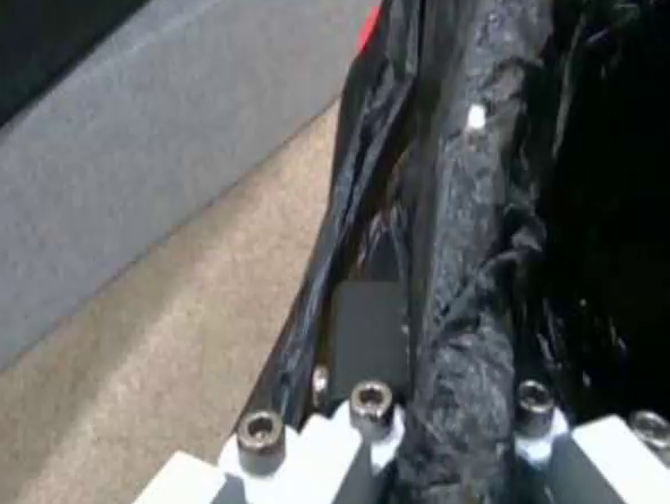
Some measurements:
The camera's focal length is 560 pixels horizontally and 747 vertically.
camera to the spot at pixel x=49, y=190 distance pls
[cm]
Approximately 44.2 cm.
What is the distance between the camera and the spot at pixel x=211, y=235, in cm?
That's 58.0 cm.
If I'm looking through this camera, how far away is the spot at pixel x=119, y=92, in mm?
About 449 mm from the camera.
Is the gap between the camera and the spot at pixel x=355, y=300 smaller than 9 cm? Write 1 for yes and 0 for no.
0
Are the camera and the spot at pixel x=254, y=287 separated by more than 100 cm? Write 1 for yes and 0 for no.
0
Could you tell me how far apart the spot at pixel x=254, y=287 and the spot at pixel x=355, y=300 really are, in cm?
They're about 44.5 cm apart.
